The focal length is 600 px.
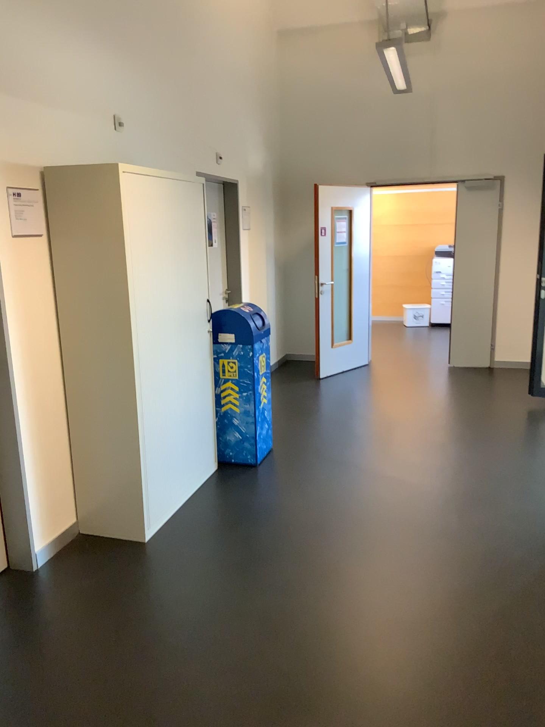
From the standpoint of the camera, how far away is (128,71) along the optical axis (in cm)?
361

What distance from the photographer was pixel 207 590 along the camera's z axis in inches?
106

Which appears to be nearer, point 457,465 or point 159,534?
point 159,534

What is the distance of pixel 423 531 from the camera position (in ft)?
10.4

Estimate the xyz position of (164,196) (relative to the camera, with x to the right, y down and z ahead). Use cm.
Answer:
(-56, -84, 320)

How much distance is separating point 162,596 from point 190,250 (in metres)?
1.91

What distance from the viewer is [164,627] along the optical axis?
245 cm

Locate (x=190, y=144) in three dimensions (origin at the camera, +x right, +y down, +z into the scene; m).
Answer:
(-0.62, -1.62, 4.63)

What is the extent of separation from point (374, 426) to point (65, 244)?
2.90 m

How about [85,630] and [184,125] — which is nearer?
[85,630]

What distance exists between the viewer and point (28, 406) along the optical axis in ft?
9.32

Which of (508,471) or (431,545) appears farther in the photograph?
(508,471)

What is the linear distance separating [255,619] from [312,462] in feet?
5.67

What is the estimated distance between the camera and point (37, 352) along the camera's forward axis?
113 inches

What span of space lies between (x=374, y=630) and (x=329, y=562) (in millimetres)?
520

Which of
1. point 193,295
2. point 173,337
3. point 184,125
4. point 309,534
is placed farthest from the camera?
point 184,125

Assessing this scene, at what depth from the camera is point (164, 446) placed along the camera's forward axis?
3338 millimetres

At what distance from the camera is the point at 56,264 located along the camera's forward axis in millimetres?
2943

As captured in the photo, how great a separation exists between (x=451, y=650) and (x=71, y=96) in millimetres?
3054

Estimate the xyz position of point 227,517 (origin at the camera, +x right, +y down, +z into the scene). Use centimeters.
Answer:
(-25, 91, 341)

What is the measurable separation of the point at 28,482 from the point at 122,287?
3.37 feet

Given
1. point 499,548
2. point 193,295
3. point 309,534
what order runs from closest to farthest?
point 499,548 < point 309,534 < point 193,295

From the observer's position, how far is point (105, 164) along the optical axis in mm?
2889
